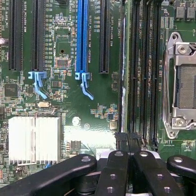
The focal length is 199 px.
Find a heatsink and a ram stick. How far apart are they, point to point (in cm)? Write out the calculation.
Heatsink: pixel (34, 139), depth ≈ 18.0 cm
Ram stick: pixel (122, 60), depth ≈ 18.9 cm
Gap across the image ≈ 10.8 cm
Depth gap = 18.9 − 18.0 = 0.9 cm
Distance = √(gap across the image² + depth gap²) = √(10.8² + 0.9²) = 10.8 cm
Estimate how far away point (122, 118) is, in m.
0.19
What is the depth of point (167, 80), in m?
0.19
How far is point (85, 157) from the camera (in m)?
0.10
